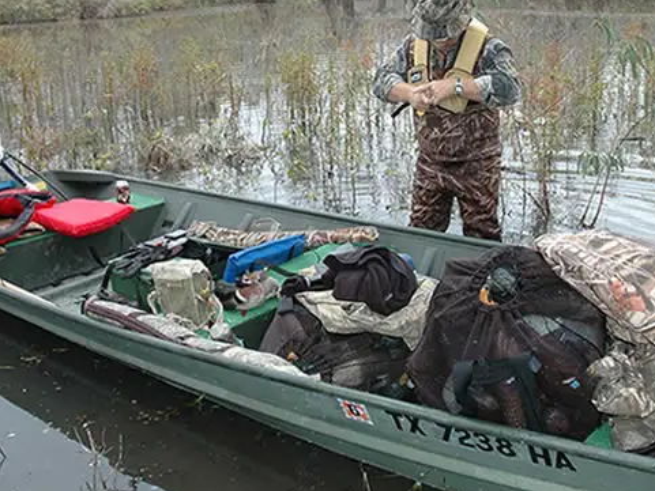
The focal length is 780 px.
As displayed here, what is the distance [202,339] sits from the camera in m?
3.67

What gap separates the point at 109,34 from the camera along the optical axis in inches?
781

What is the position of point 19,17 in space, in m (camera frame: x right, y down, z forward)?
(-9.04, -6.75, 23.27)

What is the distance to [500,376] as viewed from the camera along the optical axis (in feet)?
8.70

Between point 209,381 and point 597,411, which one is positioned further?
point 209,381

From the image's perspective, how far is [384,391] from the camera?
134 inches

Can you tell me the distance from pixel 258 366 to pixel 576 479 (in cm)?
133

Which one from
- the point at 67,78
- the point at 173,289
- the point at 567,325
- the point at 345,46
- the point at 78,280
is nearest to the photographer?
the point at 567,325

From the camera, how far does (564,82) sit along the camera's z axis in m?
7.00

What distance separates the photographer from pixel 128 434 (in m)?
3.94

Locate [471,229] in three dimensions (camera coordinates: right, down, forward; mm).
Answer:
(870, -99, 4680)

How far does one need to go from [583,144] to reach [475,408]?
5.54 meters

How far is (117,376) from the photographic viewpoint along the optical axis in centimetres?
444

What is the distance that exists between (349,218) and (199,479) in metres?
1.79

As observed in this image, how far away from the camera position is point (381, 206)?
670 cm

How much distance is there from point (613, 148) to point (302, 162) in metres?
2.92

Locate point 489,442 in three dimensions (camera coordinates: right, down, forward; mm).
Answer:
(573, 695, 2776)

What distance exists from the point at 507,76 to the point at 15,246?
3.27 meters

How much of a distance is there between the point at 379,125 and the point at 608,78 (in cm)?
321

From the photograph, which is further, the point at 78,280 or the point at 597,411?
the point at 78,280

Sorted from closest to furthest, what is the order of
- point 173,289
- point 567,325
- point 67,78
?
point 567,325, point 173,289, point 67,78

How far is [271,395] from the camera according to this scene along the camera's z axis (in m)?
3.35

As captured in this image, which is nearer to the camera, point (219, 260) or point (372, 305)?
point (372, 305)
